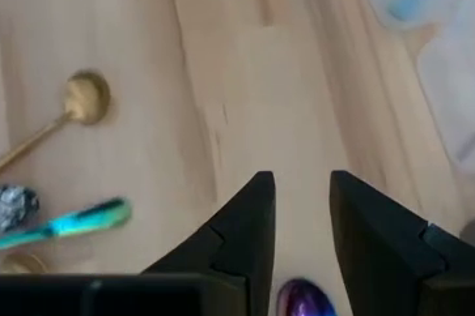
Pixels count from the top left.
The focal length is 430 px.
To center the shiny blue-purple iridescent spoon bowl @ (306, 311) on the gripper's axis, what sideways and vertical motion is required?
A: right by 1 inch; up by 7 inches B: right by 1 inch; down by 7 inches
B
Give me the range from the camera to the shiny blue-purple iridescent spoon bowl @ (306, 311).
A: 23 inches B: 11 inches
B
